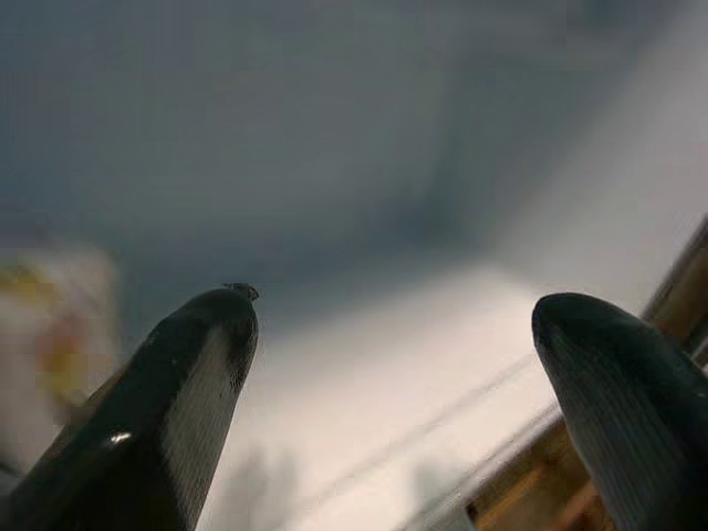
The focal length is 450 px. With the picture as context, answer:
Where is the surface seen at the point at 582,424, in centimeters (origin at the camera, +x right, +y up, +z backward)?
(4.1, -2.9, -8.1)

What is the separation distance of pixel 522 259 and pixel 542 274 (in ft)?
0.061

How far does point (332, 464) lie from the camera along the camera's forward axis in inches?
7.74

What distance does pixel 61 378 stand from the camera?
0.470 ft

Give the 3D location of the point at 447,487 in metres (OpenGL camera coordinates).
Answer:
(0.040, -0.100, -0.199)

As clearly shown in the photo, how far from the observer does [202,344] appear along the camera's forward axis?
0.235 ft

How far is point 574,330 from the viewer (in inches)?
3.26

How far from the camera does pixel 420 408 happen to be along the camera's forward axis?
22.8 cm

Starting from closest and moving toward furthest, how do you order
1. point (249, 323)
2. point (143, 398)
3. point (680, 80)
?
point (143, 398)
point (249, 323)
point (680, 80)

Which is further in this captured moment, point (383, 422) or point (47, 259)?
point (383, 422)

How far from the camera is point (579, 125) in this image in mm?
279

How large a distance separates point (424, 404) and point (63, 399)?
15.9cm

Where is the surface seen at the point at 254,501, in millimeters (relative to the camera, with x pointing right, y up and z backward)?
(-41, -95, -177)

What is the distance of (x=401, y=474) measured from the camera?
0.199 meters

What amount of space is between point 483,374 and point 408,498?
0.290 feet

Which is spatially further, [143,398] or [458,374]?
[458,374]

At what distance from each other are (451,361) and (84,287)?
18.9 centimetres

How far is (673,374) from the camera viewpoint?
0.209 ft

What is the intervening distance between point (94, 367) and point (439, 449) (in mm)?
153

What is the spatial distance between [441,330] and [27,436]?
0.209m

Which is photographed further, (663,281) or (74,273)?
(663,281)

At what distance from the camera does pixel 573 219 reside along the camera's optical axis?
0.300 metres

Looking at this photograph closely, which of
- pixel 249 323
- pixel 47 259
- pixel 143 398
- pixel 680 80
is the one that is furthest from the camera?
pixel 680 80
